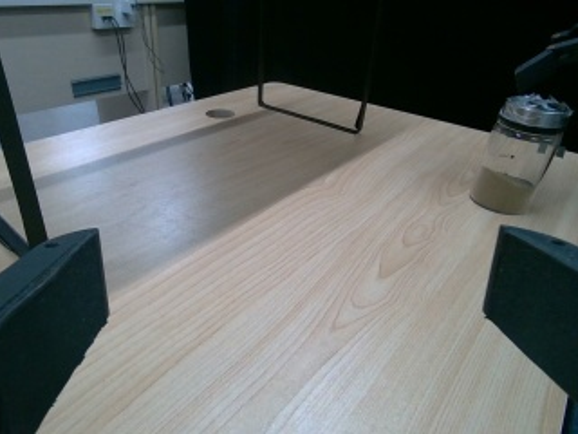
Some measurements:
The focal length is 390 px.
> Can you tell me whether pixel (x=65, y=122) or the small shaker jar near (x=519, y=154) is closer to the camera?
The small shaker jar near (x=519, y=154)
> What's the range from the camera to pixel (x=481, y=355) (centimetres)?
~25.5 cm
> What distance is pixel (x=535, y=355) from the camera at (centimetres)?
~8.4 cm
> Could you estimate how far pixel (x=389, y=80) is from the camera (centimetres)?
~119.6 cm
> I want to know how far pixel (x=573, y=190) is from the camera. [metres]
~0.480 m
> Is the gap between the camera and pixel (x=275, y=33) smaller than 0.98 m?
No
